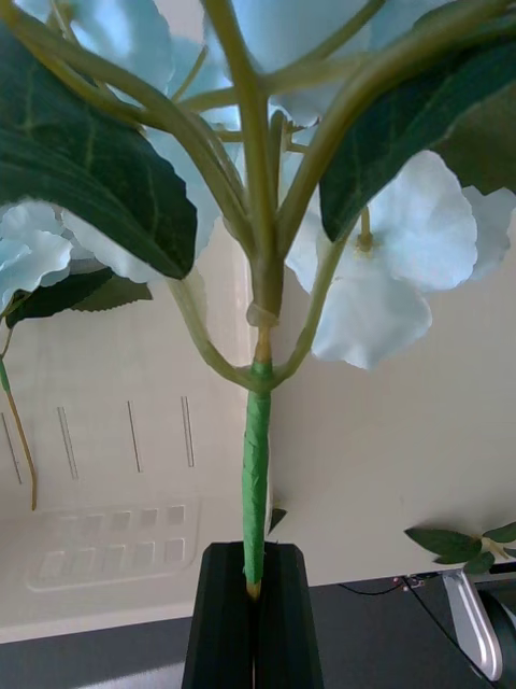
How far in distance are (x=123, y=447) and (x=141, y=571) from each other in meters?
0.106

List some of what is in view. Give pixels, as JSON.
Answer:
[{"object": "blue flower", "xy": [414, 230]}]

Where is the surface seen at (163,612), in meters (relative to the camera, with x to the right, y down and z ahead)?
(-0.068, 0.198, 0.309)

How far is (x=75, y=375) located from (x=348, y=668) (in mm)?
1028

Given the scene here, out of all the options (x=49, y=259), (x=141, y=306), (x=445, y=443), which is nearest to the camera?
(x=49, y=259)

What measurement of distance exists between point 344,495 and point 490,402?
0.181 metres

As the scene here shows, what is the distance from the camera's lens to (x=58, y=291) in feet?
0.979

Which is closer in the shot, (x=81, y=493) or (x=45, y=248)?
(x=45, y=248)

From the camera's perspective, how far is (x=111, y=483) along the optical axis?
0.396 m

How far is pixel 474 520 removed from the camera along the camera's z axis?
1.591ft

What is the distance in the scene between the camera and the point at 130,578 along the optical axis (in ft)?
1.081

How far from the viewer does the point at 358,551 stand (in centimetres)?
47.6

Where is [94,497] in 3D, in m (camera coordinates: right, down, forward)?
(-0.154, 0.145, 0.398)

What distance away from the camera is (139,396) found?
0.373 m

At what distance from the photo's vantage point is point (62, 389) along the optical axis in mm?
361

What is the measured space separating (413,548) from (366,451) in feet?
0.508

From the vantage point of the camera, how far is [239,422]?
0.394 metres

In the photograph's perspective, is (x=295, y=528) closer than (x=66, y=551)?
No
